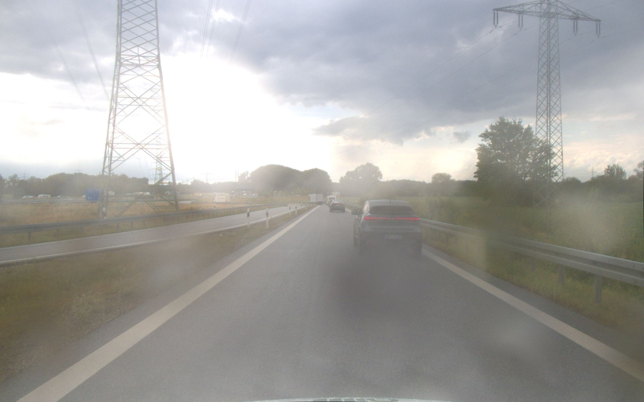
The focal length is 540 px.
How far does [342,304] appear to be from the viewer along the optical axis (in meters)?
7.94

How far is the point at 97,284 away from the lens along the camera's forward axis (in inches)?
405

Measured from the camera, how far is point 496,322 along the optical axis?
7.01 meters

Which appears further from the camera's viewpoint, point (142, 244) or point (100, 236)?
point (100, 236)

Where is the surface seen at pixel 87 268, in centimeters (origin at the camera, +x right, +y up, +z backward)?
(-531, -150, -1197)

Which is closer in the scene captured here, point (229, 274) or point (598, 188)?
point (229, 274)

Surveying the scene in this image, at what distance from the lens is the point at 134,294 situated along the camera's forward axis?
8.73 m

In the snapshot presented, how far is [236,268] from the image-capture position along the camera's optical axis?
39.2 feet

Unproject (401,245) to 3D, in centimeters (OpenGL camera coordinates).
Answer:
(193, -118, -1409)

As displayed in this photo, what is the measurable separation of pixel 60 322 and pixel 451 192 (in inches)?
955

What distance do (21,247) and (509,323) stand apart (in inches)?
806

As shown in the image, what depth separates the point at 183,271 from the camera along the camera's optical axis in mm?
11796

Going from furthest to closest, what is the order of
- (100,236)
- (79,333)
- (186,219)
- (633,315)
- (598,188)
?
(186,219) > (100,236) > (598,188) > (633,315) > (79,333)

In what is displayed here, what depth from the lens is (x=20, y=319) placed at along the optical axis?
7231mm

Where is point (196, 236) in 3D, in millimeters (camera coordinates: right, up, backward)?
(-5459, -1515, -22561)

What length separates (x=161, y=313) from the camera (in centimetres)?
718

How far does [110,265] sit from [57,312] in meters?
5.58

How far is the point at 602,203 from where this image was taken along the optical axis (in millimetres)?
13672

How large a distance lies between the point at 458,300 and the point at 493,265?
417cm

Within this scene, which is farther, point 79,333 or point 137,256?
point 137,256

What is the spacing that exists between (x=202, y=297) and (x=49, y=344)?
2.73 meters

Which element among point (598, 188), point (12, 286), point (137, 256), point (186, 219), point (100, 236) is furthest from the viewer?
point (186, 219)

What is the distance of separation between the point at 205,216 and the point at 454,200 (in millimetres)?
28615
